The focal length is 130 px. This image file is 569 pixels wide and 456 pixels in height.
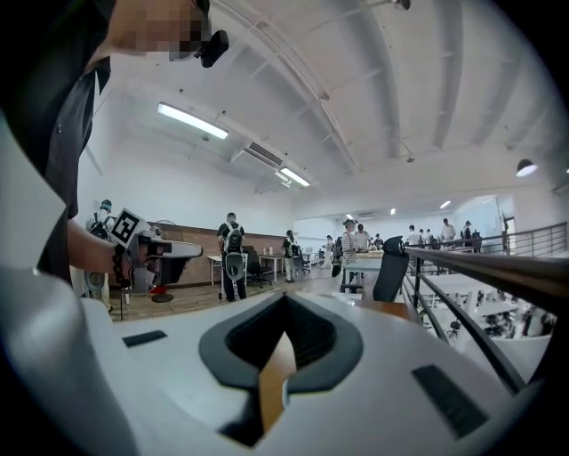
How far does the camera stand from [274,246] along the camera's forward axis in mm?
4574

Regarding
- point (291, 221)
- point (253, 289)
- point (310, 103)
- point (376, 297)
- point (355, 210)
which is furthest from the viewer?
point (291, 221)

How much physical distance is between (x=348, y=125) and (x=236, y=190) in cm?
321.2

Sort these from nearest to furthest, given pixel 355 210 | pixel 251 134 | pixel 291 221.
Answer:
pixel 251 134 → pixel 355 210 → pixel 291 221

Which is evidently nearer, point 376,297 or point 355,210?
point 376,297

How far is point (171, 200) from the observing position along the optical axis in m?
2.338

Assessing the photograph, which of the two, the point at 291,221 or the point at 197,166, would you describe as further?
the point at 291,221

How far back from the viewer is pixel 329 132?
234.1cm

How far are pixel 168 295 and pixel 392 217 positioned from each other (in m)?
7.117

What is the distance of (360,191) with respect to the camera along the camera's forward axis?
3.682 meters

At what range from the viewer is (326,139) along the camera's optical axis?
267.3 centimetres

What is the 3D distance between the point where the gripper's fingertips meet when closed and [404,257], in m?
1.185

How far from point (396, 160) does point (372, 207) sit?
1572mm

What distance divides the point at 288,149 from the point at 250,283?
3546 millimetres

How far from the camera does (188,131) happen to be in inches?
80.53

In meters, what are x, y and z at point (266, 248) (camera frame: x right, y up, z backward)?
(-0.586, -0.770, -4.285)

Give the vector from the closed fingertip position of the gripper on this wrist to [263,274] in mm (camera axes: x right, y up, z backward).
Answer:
(-646, -1540, -3942)

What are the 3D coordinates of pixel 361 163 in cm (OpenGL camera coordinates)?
(228.9, 180.8, -344.3)

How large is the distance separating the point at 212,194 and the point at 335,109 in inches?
129.25

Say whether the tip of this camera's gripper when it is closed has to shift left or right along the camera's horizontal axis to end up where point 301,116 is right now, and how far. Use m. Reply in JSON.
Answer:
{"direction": "right", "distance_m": 0.342}

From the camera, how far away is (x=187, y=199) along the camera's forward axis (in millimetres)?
2609

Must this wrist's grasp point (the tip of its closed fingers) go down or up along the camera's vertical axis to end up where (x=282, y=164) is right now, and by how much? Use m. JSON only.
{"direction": "up", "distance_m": 1.413}

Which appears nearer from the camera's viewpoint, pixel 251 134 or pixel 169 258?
pixel 169 258

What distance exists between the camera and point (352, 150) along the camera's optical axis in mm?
2964

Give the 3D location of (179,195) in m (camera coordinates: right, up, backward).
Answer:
(-2.320, 0.638, -2.471)

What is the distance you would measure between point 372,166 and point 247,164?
11.628ft

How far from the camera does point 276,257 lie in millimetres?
3727
